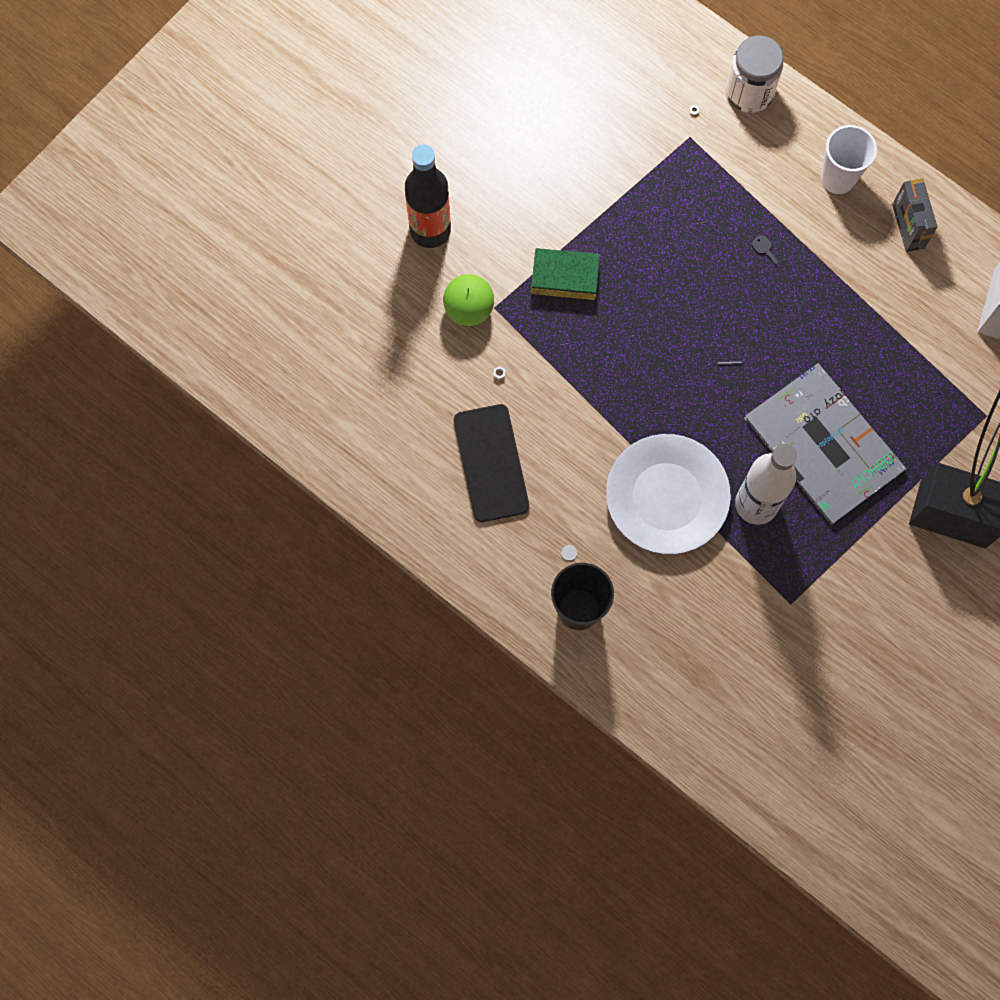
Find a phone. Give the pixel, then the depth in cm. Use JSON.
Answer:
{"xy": [491, 463], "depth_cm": 227.9}

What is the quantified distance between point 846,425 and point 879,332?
153 millimetres

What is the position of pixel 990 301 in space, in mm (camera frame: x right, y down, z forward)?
(685, -277, 2308)

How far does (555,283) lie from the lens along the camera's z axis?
232.7cm

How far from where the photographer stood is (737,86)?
237.2 cm

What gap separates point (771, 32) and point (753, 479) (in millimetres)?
1343

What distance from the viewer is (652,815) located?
2.759 metres

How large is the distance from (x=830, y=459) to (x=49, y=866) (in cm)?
144.7

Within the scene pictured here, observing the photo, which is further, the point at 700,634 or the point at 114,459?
the point at 114,459

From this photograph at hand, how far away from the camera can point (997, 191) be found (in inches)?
120.34

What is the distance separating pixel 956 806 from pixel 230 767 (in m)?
1.218

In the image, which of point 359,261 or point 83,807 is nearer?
point 359,261

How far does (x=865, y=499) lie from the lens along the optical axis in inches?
89.48

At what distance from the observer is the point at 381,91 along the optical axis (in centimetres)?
243.7

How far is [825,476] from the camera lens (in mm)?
2270

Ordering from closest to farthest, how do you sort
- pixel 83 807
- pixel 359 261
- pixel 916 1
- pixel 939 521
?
pixel 939 521, pixel 359 261, pixel 83 807, pixel 916 1

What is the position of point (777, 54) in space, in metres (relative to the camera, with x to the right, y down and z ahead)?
(0.393, -0.630, 2.338)

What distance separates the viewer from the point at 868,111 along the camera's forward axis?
3099 millimetres
